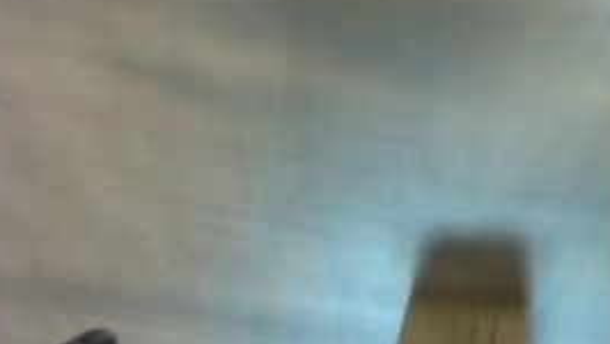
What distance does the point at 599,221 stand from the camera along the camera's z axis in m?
0.162

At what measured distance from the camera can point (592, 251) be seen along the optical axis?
166 millimetres

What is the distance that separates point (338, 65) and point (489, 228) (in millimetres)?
51

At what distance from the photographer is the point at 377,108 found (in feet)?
0.543

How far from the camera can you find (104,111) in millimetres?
184

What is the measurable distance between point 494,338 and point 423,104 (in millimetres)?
55

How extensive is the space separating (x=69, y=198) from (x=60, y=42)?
0.040 m

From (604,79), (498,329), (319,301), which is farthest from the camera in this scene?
(319,301)

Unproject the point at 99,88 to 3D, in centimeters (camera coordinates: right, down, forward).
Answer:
(-4.6, -2.0, 18.2)

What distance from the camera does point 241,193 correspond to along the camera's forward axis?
18.4 centimetres

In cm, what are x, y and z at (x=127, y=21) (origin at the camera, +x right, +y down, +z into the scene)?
(-3.8, -3.4, 17.3)

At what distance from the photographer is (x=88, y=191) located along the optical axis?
0.195m

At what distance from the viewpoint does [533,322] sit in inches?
7.02

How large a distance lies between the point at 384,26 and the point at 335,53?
0.013 metres

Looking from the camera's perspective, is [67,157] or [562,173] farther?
[67,157]

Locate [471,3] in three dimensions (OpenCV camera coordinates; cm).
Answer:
(3.5, -3.5, 14.9)

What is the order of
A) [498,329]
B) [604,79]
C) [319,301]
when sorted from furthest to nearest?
[319,301] > [498,329] > [604,79]

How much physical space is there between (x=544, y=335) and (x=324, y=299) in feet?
0.181

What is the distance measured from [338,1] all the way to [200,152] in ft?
0.166

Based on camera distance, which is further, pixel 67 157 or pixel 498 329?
pixel 67 157

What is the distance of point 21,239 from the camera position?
20.7 centimetres

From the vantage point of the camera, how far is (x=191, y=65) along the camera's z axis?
17.3cm

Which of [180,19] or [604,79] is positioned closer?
[604,79]
